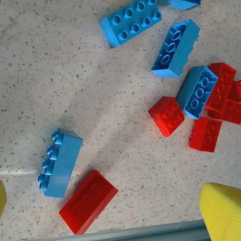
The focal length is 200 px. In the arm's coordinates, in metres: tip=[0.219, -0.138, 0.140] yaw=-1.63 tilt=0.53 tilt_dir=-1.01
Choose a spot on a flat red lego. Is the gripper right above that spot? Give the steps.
Flat red lego: pixel (88, 202)
Going straight down, the gripper lands at: (54, 138)
Offset right in the image: about 0.033 m
Offset up in the image: about -0.076 m
Image right, in the arm's axes = (cos(yaw), sin(yaw)) = (cos(-1.63), sin(-1.63)) = (-0.059, -0.998)
Image up, in the arm's axes = (-sin(yaw), cos(yaw)) = (0.998, -0.059)
Move = offset right * image right + offset up * image up = 0.033 * (-0.059, -0.998) + (-0.076) * (0.998, -0.059) = (-0.078, -0.028) m
Goal = tip + move = (0.219, -0.138) + (-0.078, -0.028) = (0.141, -0.166) m
Length of the move = sqrt((-0.078)^2 + (-0.028)^2) = 0.083 m
Lined up (within 0.02 m)? 0.083 >= 0.02, so no
